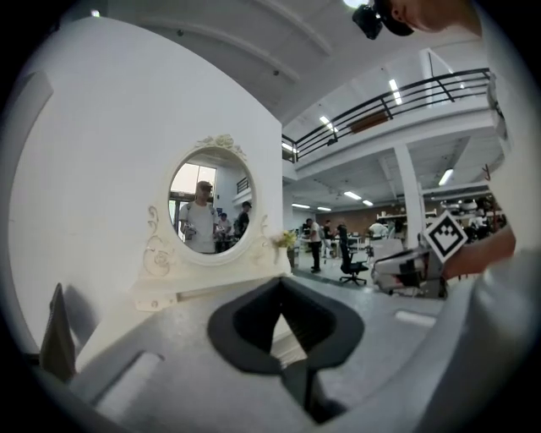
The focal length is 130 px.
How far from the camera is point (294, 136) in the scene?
381.1cm

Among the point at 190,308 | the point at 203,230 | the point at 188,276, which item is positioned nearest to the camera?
the point at 190,308

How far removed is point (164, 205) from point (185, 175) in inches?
8.30

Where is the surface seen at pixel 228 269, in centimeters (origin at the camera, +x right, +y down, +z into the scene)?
(-27.2, 31.7, 69.1)

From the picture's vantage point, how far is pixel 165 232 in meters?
0.51

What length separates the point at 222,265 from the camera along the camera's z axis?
0.67m

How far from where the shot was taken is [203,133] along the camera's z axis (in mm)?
638

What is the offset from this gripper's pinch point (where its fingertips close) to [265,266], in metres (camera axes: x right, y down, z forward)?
(-0.073, 0.308, 0.748)

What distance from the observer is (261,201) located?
34.90 inches

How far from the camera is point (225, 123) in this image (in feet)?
2.41

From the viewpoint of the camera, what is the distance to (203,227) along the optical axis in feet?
2.24

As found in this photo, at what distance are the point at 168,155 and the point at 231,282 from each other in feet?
2.57

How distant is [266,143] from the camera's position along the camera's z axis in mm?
975

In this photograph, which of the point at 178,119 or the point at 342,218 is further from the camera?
the point at 342,218

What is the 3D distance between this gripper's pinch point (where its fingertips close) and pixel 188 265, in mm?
675

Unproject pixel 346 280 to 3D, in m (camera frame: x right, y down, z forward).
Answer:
(2.001, 1.835, 3.105)

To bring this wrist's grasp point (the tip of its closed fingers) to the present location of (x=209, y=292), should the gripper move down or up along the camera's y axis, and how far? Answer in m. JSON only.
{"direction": "down", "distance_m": 0.349}

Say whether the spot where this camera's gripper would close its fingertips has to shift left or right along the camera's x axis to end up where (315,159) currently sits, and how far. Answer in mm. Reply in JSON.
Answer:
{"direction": "right", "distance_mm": 1000}

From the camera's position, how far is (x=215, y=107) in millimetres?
692

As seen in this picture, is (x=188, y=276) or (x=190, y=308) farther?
(x=188, y=276)

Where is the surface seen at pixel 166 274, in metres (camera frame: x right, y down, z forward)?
(-0.533, 0.292, 0.485)

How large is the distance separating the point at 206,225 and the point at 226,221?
0.13 meters

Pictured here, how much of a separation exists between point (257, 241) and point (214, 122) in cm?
85.3

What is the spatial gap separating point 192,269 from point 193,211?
32.3 cm

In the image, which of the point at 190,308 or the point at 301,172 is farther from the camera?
the point at 301,172

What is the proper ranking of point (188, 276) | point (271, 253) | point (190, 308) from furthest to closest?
point (271, 253)
point (188, 276)
point (190, 308)

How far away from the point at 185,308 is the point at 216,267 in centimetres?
27.4
